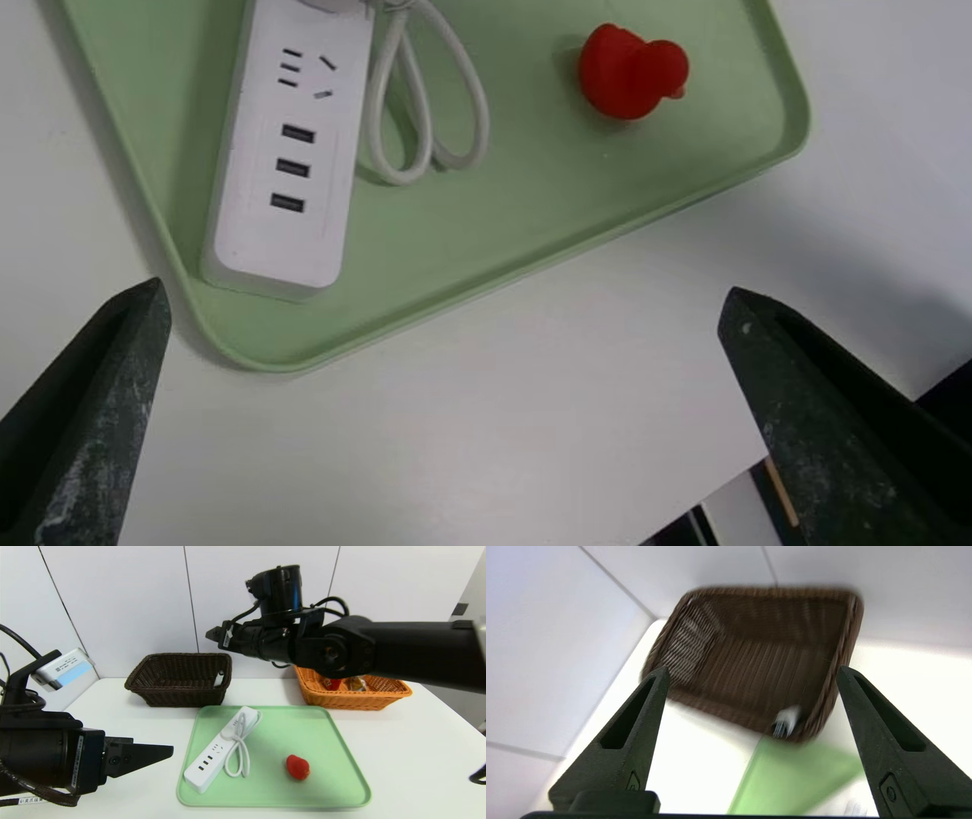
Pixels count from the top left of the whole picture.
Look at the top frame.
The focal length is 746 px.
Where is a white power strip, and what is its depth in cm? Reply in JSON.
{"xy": [294, 129], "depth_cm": 27.9}
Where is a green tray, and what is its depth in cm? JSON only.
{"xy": [686, 170], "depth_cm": 39.7}
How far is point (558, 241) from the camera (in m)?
0.357
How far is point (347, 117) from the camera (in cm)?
28.9
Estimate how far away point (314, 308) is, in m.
0.305
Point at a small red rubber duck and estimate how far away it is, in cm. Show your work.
Position in the image: (631, 72)
Edges: (577, 61), (683, 92)
Size in the image = sqrt((683 - 577)**2 + (92 - 61)**2) = 110 px
Actual size ~ 5.3 cm
Distance from the camera = focal length * actual size / size in the image = 746 * 5.3 / 110 = 35.9 cm
